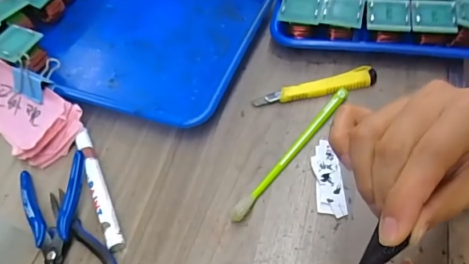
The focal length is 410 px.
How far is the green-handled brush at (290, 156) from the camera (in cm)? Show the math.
Edges: (345, 89), (232, 221)
Physical span parallel to the image plane: about 17.2 cm
Span in the image = sqrt((345 - 232)^2 + (221 - 89)^2) = 174 px
Distance from the camera = focal length * physical span / span in the image = 410 * 17.2 / 174 = 40.5 cm
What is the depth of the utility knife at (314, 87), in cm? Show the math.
Edges: (251, 102), (376, 76)
Physical span parallel to the image plane: about 14.1 cm
Span in the image = sqrt((376 - 251)^2 + (102 - 76)^2) = 128 px
Distance from the camera = focal length * physical span / span in the image = 410 * 14.1 / 128 = 45.2 cm
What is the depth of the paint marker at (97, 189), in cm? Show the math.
Edges: (78, 131), (118, 251)
Physical span parallel to the image plane: about 12.1 cm
Span in the image = sqrt((118 - 78)^2 + (251 - 131)^2) = 126 px
Distance from the camera = focal length * physical span / span in the image = 410 * 12.1 / 126 = 39.4 cm
